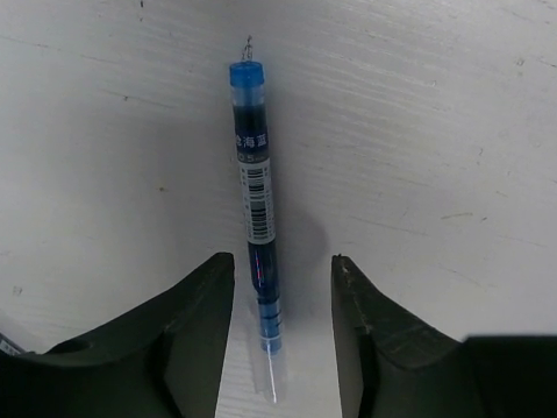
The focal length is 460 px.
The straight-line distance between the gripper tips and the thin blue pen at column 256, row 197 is 2 centimeters.
